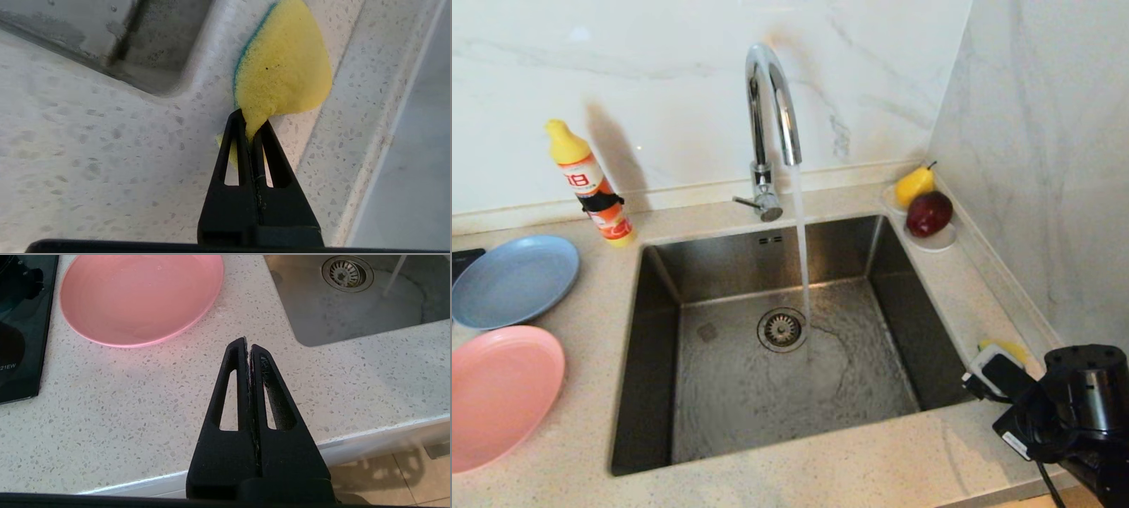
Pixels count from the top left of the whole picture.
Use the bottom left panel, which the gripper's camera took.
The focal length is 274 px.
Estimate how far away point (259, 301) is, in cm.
32.9
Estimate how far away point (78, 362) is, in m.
0.31
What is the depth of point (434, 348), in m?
0.28
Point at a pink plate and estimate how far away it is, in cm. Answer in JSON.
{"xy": [140, 282], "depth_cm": 36.3}
